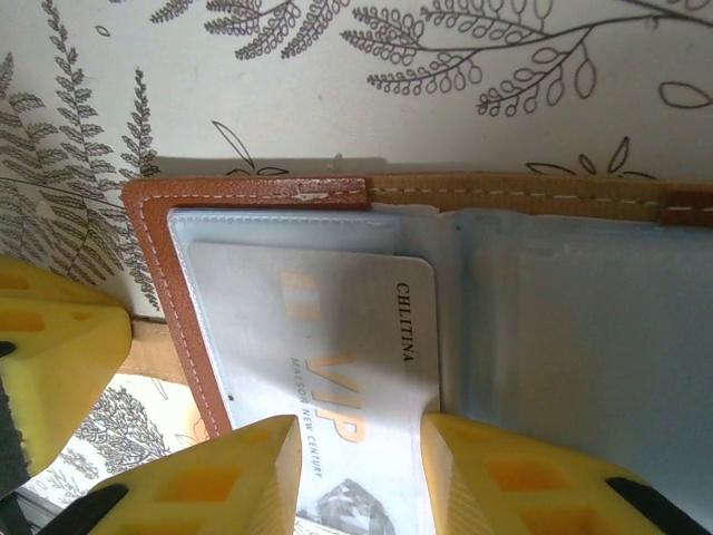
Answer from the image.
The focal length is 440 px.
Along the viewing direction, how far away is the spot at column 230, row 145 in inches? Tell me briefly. It's about 3.4 in away.
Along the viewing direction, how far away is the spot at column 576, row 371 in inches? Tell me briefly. It's about 3.0 in away.
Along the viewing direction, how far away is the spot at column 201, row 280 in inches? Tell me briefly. It's about 3.8 in away.
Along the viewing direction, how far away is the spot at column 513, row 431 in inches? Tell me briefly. It's about 3.1 in away.
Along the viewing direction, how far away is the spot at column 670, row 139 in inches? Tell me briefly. It's about 2.4 in away.
